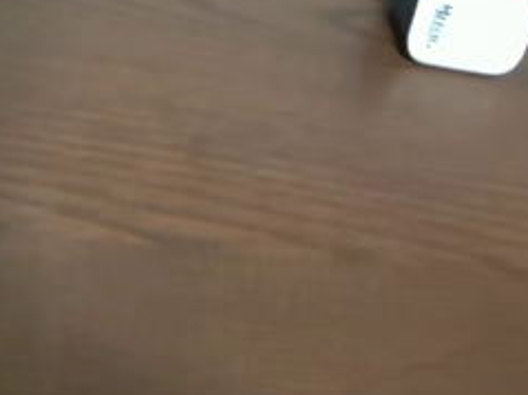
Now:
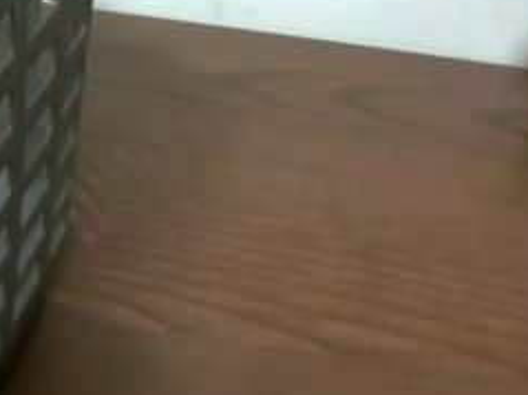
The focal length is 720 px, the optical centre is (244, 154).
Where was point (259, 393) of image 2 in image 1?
[77, 286]
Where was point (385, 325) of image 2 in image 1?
[209, 216]
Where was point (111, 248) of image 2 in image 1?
out of view
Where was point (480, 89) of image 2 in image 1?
out of view
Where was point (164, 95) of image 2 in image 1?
out of view
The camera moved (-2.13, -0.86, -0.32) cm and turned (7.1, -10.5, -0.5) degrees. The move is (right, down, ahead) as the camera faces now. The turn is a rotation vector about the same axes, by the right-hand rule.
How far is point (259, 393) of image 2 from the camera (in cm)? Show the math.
Match in image 1: (77, 286)
Lens distortion: small
Corrected for the turn = (77, 286) rotated by (-7.1, 10.5, 0.5) degrees = (207, 375)
Parallax in x = 207 - 259 = -52 px
Pixels from centre = 207 - 244 = -37 px
Depth = (focal length * move right - pixels from centre * move ahead) / parallax = (720 * (-2.13) - (-37) * (-0.32)) / (-52) = (-1533.6 - 11.84) / (-52) = -1545.44 / (-52) = 29.7 cm
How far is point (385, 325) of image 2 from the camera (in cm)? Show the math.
Match in image 1: (209, 216)
Lens distortion: small
Corrected for the turn = (209, 216) rotated by (-7.1, 10.5, 0.5) degrees = (341, 309)
Parallax in x = 341 - 385 = -44 px
Pixels from centre = 341 - 244 = 97 px
Depth = (focal length * move right - pixels from centre * move ahead) / parallax = (720 * (-2.13) - 97 * (-0.32)) / (-44) = (-1533.6 - (-31.04)) / (-44) = -1502.56 / (-44) = 34.1 cm
